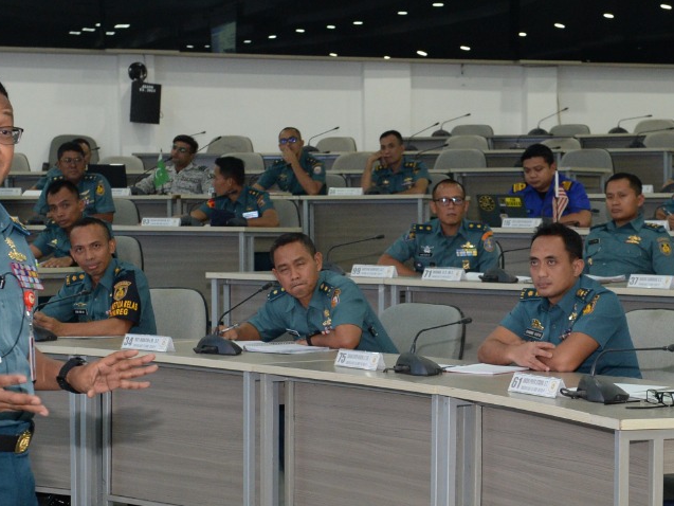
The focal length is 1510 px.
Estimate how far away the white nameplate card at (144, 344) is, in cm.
457.4
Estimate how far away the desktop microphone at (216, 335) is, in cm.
452.0
